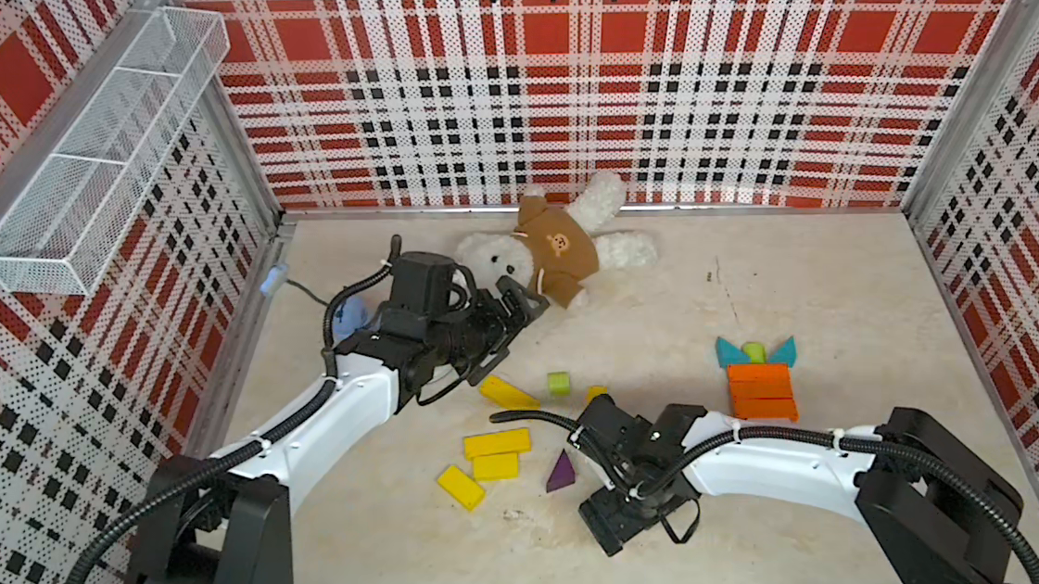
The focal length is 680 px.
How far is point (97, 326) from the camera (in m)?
0.82
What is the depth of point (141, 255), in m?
0.91
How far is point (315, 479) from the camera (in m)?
0.53
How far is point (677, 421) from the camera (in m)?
0.65
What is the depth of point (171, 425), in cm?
97.1
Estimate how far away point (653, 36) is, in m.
1.02
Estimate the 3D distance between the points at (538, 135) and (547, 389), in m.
0.44
